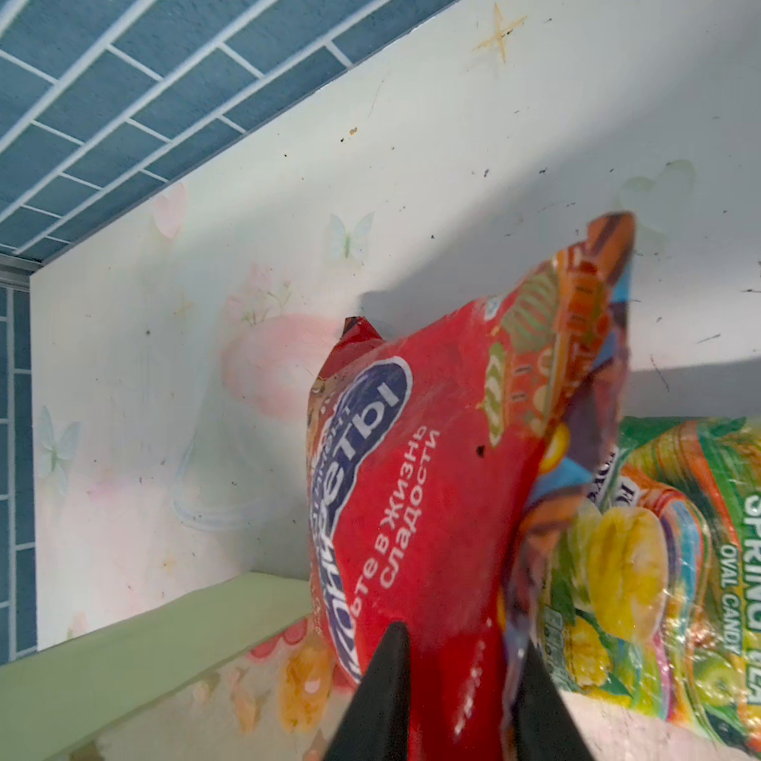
- forward TCP travel left to the large red packet at [401, 484]: 22mm
- the large red packet at [401, 484] vertical offset from gripper line, end-effector frame: up 23mm
- L/R of the large red packet at [401, 484] w.r.t. gripper: left
